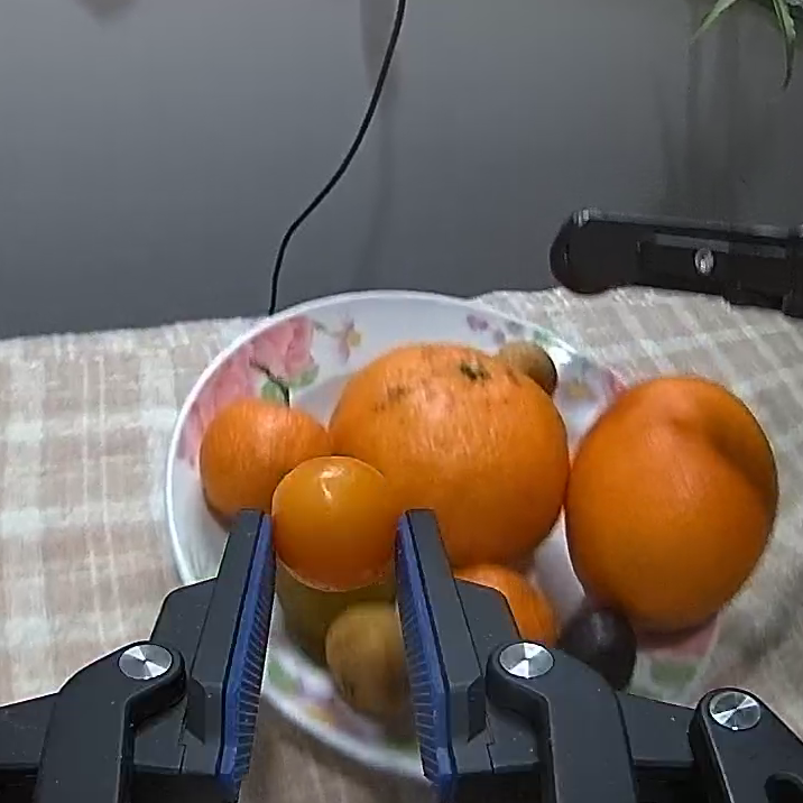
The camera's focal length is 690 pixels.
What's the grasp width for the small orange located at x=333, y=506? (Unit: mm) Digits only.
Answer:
21
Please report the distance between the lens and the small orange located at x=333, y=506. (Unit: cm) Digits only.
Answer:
11.3
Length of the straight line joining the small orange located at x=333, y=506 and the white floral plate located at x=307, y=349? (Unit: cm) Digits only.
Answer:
12.9
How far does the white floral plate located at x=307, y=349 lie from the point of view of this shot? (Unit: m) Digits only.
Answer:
0.239
